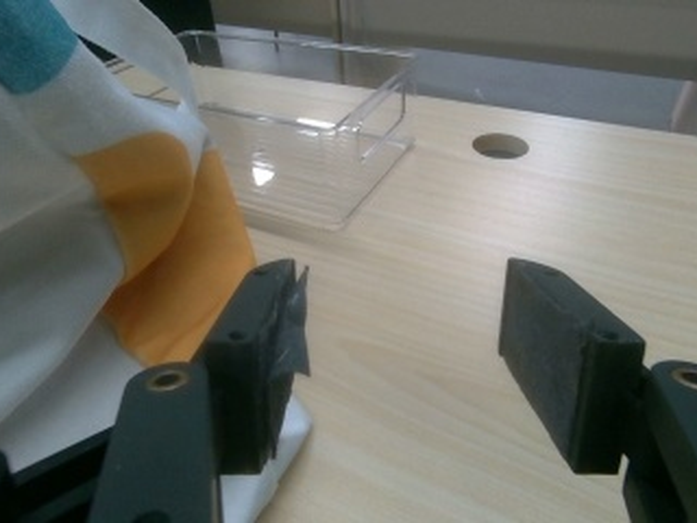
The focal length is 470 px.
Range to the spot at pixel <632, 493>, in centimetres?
Around 7.0 cm

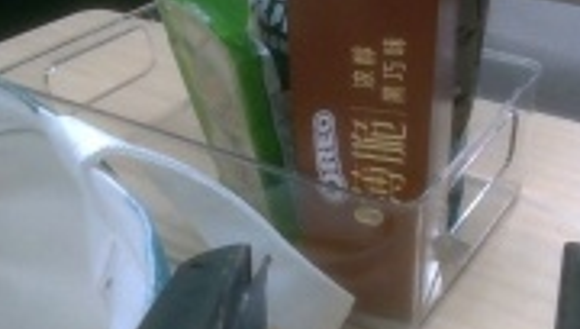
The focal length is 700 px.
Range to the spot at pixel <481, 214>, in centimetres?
Around 37.5 cm

